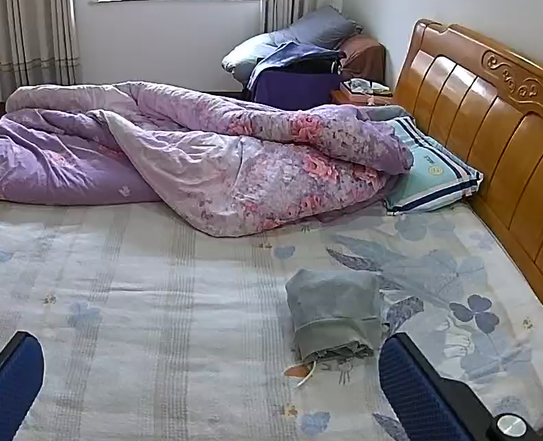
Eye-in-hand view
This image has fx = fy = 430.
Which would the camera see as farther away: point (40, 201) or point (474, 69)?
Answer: point (474, 69)
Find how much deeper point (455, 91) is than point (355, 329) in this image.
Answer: roughly 0.71 metres
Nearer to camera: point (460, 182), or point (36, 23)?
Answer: point (460, 182)
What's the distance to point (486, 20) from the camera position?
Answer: roughly 1.50 metres
